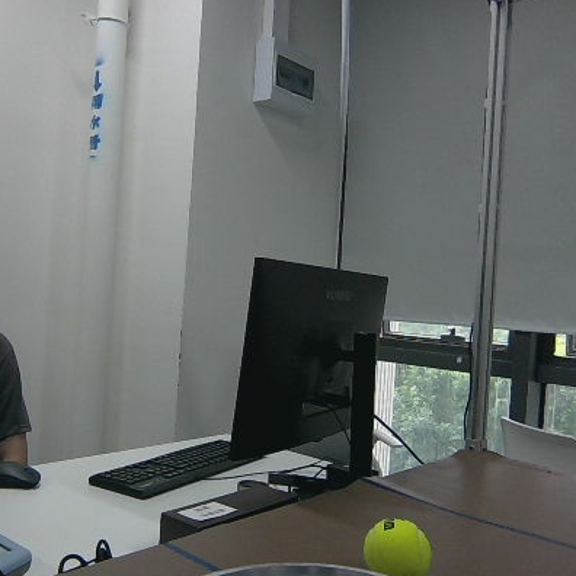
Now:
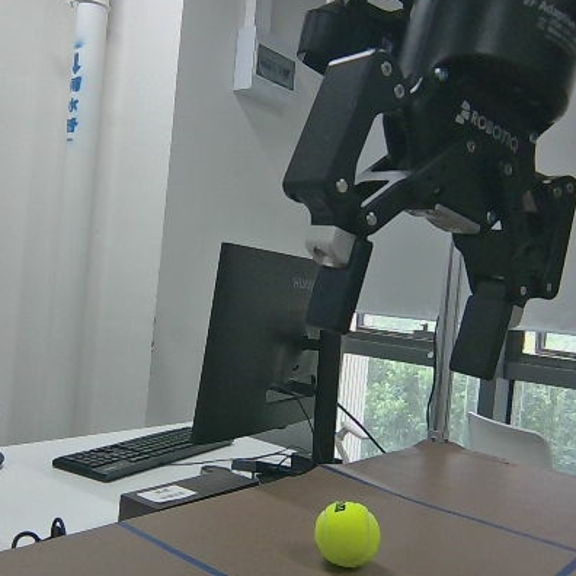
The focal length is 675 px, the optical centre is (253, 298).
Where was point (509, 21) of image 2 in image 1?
moved
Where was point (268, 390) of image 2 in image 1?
[304, 403]
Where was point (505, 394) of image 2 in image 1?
[537, 398]
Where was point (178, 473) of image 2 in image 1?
[215, 489]
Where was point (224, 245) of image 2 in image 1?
[257, 259]
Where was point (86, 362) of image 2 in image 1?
[114, 377]
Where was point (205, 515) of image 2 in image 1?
[249, 534]
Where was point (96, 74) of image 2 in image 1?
[118, 92]
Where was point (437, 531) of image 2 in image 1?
[485, 546]
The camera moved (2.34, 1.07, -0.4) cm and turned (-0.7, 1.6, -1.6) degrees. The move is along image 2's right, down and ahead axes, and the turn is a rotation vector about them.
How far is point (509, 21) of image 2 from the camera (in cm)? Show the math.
In image 1: it moved, so can't triangulate
Depth by eye ≈ 28.1 cm
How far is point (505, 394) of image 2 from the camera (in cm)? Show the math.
In image 1: (537, 398)
Lens distortion: small
Without the rotation = (537, 398) rotated by (0.7, -1.6, 1.6) degrees = (512, 396)
Shift in x = 512 - 505 = 7 px, too small to triangulate
Depth by eye ≈ 266.6 cm
